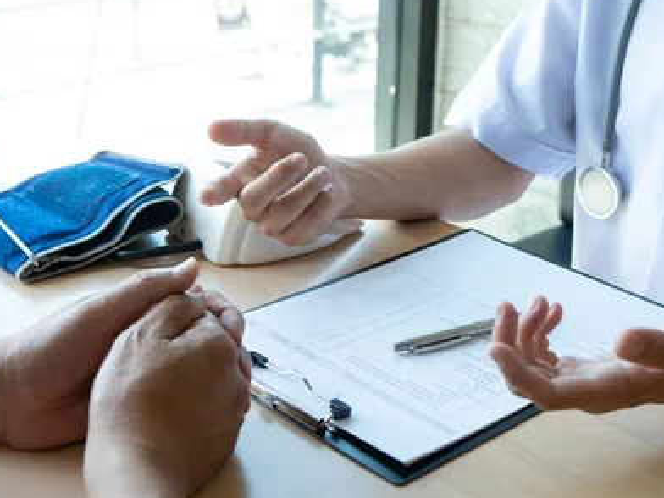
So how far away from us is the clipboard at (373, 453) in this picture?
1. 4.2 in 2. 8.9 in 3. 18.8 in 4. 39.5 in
4
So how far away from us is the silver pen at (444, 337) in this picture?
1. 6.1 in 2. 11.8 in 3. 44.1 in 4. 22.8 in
3
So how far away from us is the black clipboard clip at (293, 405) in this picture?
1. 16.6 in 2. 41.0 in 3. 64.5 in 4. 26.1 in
2
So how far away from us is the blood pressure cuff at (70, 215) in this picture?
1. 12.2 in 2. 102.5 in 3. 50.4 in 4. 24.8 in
3
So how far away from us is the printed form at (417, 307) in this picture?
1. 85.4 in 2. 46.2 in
2
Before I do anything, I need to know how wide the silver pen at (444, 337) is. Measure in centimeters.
1.1 cm
